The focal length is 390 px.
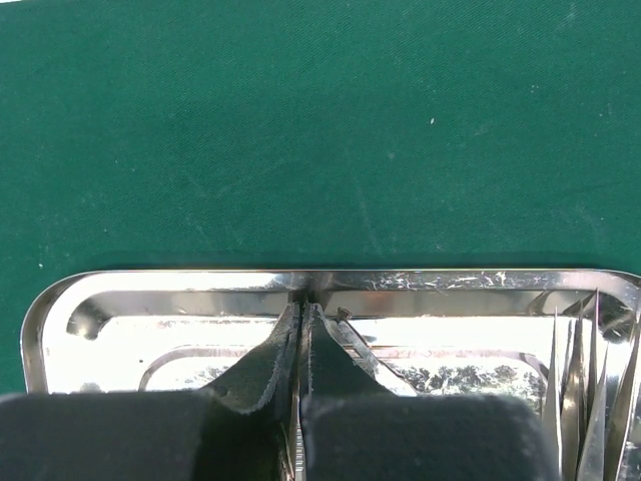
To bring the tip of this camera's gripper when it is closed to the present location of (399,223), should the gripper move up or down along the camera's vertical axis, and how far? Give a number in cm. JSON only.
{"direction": "up", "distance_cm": 3.2}

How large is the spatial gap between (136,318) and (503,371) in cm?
14.7

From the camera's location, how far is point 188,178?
144 mm

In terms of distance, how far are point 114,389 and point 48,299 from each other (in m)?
0.045

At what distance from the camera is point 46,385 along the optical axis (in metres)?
0.158

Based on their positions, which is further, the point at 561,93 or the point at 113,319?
the point at 113,319

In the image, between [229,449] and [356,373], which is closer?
[229,449]

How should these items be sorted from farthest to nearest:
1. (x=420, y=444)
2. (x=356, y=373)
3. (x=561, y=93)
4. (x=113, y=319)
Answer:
(x=113, y=319) → (x=561, y=93) → (x=356, y=373) → (x=420, y=444)

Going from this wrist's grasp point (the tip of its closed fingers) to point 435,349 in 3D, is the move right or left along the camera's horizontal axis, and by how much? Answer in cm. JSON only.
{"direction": "right", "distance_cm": 5.0}

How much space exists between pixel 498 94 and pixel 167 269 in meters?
0.136

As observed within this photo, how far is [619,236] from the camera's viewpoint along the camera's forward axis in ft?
0.461

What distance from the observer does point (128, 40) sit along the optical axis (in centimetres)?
13.6

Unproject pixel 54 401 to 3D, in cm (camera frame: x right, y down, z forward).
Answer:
(-2.3, 1.3, 3.3)

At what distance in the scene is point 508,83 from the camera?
0.435 feet

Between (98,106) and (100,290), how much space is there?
0.069 metres

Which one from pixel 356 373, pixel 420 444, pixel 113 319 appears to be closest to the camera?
pixel 420 444

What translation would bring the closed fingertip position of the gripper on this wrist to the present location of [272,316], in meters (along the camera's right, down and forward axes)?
(-0.013, 0.004, 0.005)

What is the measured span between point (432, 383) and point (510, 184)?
8.1cm

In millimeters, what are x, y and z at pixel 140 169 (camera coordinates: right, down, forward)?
(-69, -27, 144)

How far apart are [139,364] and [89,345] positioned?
0.022 metres

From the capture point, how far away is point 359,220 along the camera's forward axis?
0.472 ft

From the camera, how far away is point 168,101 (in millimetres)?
139

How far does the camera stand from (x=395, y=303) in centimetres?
14.9

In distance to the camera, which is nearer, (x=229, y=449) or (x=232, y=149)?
(x=229, y=449)

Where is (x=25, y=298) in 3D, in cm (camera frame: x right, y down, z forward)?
(-12.2, 2.2, 15.6)

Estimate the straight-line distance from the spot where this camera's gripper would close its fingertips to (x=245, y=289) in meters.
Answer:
0.024

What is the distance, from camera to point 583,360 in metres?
0.148
